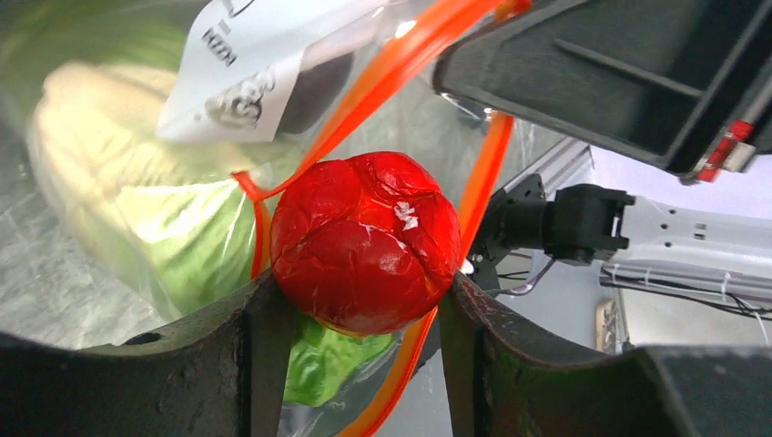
does the red-orange toy fruit at x=365, y=234 fall within 90 millimetres of gripper tips
Reply YES or NO.
Answer:
YES.
